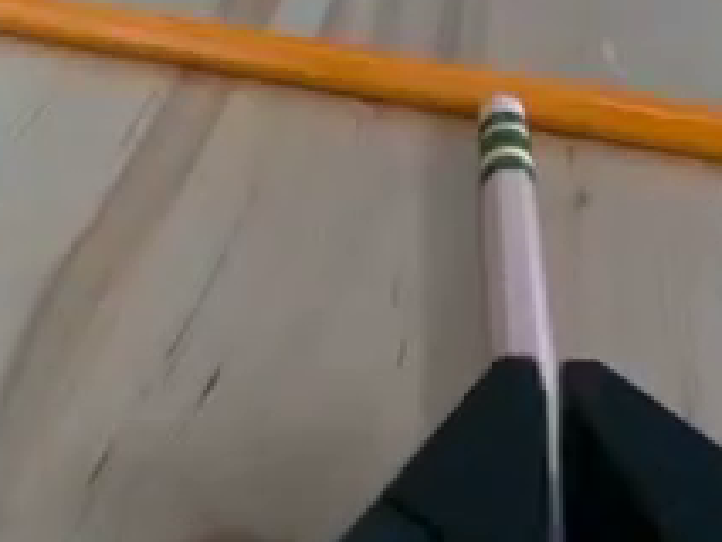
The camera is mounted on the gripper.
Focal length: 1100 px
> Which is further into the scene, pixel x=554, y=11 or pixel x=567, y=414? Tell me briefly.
Pixel x=554, y=11 is farther.
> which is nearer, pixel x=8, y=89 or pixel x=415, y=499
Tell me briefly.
Pixel x=415, y=499.
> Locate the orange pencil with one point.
x=371, y=62
